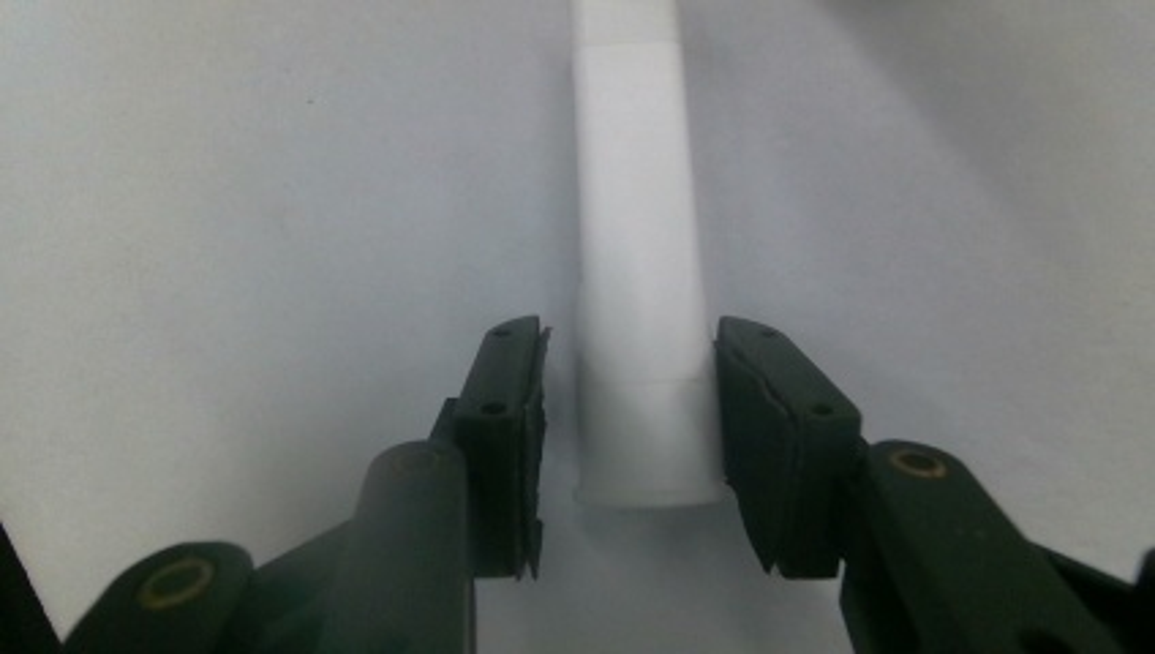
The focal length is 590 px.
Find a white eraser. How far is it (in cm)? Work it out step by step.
Location: (636, 273)
Opposite edges: (583, 255), (698, 251)
Size in the image = √((698 − 583)² + (255 − 251)²) = 115 px
Physical size ≈ 1.6 cm
Distance from the camera = focal length × physical size / size in the image = 590 × 1.6 / 115 = 8.2 cm
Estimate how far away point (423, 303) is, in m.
0.118
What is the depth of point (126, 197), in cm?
12.3
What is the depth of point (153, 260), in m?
0.121
